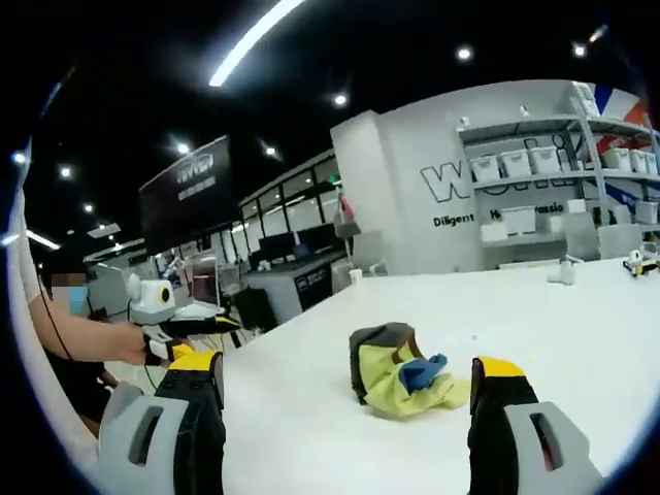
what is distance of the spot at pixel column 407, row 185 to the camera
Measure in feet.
About 8.6 feet.
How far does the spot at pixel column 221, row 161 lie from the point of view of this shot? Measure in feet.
About 2.1 feet.
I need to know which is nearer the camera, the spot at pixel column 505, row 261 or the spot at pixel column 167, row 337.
The spot at pixel column 167, row 337.
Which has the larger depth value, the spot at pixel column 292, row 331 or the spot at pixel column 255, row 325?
The spot at pixel column 255, row 325.
